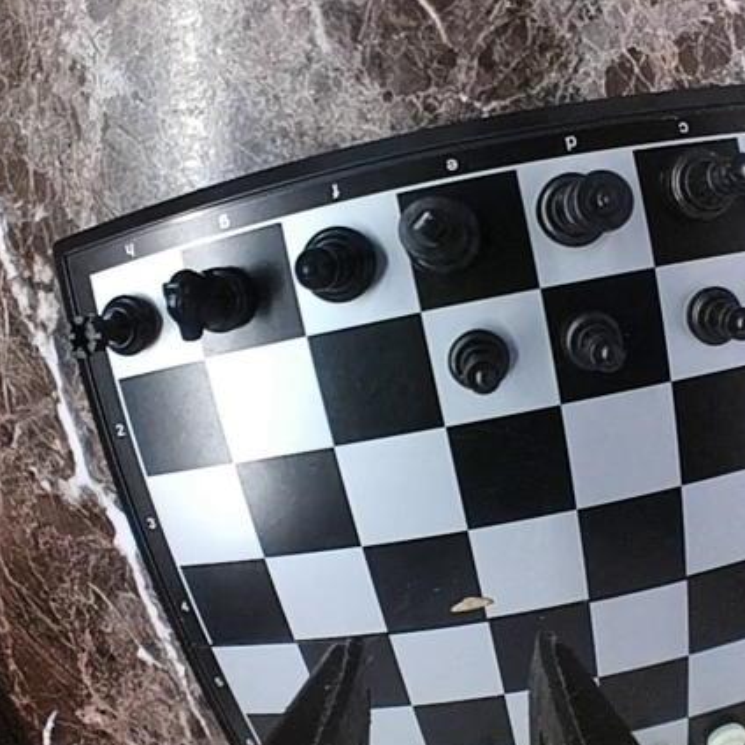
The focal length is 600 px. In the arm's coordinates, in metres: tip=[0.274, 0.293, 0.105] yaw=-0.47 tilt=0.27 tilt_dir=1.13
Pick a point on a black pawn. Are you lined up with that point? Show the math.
Black pawn: at (477, 355)
Where the gripper would land: (452, 504)
Gap right in the image ≈ 0.006 m
Gap up in the image ≈ 0.044 m
Image right, in the arm's axes = (cos(yaw), sin(yaw)) = (cos(-0.47), sin(-0.47)) = (0.892, -0.453)
Image up, in the arm's axes = (-sin(yaw), cos(yaw)) = (0.453, 0.892)
Move = gap right * image right + gap up * image up = 0.006 * (0.892, -0.453) + 0.044 * (0.453, 0.892) = (0.025, 0.037) m
New position = tip + move = (0.274, 0.293) + (0.025, 0.037) = (0.299, 0.330) m
Distance to move = sqrt(0.025^2 + 0.037^2) = 0.045 m
Lined up (within 0.02 m)? 0.045 >= 0.02, so no
